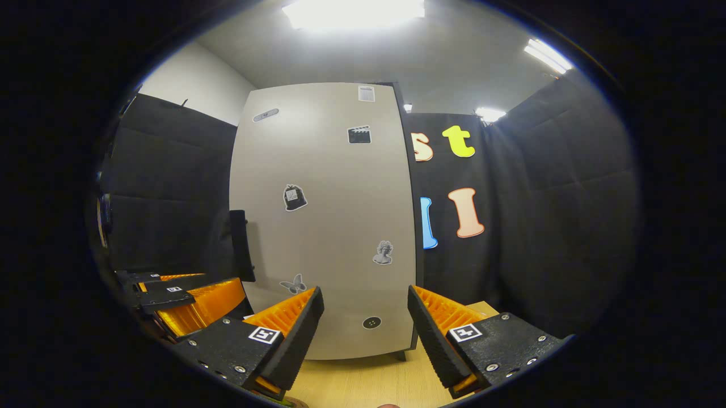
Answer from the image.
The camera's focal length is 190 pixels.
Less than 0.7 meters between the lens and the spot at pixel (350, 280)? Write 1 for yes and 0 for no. 1
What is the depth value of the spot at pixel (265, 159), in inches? About 11.0 inches
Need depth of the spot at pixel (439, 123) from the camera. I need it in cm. About 103.9 centimeters
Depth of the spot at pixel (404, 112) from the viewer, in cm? About 34.6 centimeters
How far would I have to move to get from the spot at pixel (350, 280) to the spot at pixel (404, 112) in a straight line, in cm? About 41.3 centimeters
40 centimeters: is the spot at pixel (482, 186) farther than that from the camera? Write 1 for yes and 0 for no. 1
